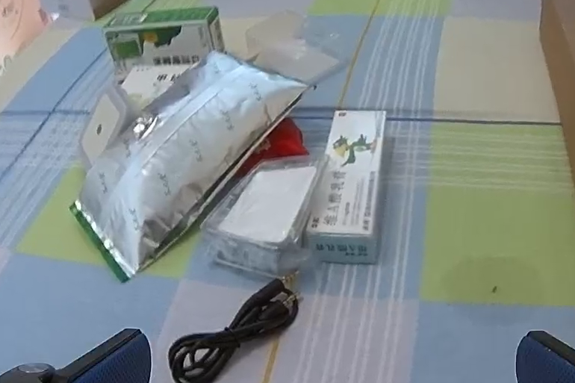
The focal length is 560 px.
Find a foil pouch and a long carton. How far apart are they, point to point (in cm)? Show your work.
Foil pouch: at (187, 159), depth ≈ 36.3 cm
Long carton: at (351, 185), depth ≈ 35.2 cm
Gap across the image ≈ 11.0 cm
Depth gap = 36.3 − 35.2 = 1.1 cm
Total distance = √(gap across the image² + depth gap²) = √(11.0² + 1.1²) = 11.1 cm
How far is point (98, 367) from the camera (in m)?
0.097
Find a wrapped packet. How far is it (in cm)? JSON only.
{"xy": [265, 219], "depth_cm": 32.4}
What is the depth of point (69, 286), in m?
0.344
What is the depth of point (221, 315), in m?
0.320
